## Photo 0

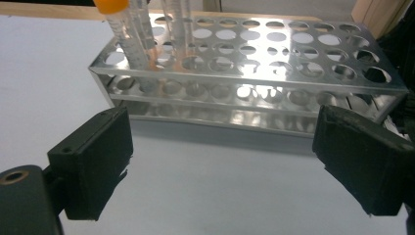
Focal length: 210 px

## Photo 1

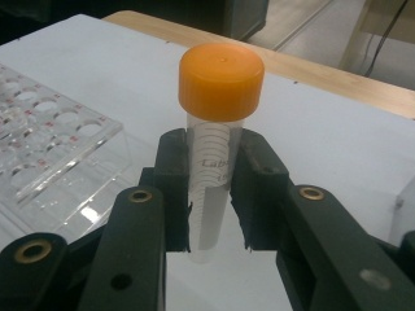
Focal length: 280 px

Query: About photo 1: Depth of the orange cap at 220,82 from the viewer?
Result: 0.059 m
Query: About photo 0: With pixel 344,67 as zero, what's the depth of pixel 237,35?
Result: 0.031 m
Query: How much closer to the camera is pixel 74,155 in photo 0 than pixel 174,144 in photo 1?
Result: 0.023 m
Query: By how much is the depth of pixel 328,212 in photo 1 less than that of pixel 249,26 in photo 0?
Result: 0.144 m
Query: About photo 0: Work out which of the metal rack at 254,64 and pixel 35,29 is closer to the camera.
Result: The metal rack at 254,64
